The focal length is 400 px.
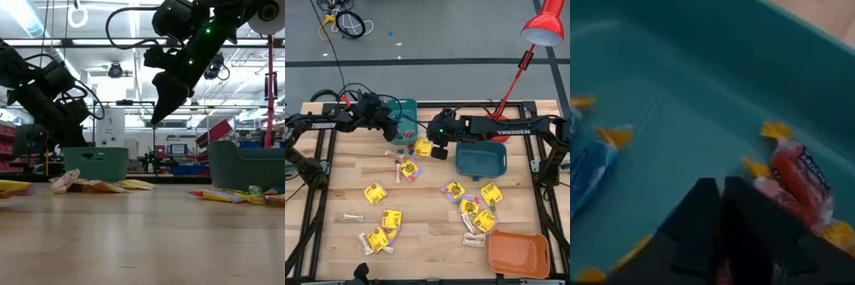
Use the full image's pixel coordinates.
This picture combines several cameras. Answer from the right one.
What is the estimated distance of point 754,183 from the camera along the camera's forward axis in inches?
6.87

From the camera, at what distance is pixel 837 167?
0.191 meters

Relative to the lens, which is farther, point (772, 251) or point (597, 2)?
point (597, 2)

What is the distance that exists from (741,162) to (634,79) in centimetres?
6.4

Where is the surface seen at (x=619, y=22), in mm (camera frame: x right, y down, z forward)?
(-47, -60, 195)

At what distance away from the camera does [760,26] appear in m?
0.169

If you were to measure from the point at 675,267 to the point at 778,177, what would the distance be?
12.2 centimetres

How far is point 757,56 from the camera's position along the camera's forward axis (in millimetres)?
179

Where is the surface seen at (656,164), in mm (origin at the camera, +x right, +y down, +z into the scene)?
(-25, 9, 173)

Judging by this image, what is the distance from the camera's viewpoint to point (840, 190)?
0.187m

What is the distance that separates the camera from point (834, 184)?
18.8cm

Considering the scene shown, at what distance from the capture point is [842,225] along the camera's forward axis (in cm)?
17.4

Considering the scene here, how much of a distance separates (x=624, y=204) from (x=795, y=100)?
0.297 feet

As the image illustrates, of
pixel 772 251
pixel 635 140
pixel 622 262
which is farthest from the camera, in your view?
pixel 635 140

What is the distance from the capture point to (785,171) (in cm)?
17.7

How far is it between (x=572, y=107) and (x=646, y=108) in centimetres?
3.5

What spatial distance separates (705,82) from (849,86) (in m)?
0.066

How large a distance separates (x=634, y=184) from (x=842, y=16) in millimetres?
165

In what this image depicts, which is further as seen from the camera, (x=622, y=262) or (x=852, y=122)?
(x=852, y=122)

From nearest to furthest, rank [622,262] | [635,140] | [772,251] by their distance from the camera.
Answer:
[772,251], [622,262], [635,140]

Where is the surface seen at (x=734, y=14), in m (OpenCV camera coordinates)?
(0.009, -0.055, 0.170)

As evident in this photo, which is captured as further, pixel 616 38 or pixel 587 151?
pixel 616 38

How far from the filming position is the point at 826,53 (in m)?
0.165
